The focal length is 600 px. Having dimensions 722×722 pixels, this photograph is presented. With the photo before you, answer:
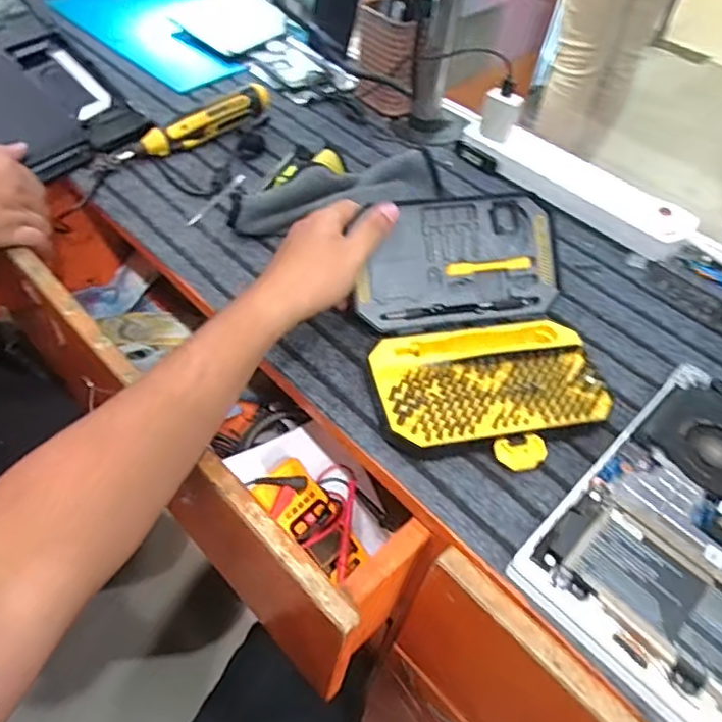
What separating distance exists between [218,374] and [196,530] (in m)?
0.200

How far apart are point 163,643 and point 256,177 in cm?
84.3

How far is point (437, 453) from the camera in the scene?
454 mm

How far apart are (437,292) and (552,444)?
0.155 metres

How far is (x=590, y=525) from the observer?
0.407 meters

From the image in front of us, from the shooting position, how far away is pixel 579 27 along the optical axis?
1654 millimetres

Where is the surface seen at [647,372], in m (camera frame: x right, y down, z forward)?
(0.247, 0.011, 0.533)

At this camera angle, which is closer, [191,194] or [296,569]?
[296,569]

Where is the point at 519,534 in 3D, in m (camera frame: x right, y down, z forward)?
(0.110, 0.121, 0.421)

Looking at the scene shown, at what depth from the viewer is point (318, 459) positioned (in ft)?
1.892

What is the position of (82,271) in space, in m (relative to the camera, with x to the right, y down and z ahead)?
(-0.371, -0.118, 0.786)

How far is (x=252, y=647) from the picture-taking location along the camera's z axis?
557mm

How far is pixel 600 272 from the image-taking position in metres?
0.604

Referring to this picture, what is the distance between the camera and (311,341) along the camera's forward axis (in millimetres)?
513

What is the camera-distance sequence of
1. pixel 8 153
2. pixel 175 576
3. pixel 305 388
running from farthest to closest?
pixel 175 576
pixel 8 153
pixel 305 388

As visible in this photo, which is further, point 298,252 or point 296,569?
point 298,252

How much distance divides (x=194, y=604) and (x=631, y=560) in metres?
0.899

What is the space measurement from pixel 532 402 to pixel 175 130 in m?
0.479

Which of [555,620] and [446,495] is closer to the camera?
[555,620]

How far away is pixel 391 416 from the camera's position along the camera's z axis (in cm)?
44.6

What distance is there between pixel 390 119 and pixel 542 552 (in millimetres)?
566

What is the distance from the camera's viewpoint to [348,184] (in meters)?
0.627

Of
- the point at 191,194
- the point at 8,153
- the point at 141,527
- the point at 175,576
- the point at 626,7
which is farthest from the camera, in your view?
the point at 626,7
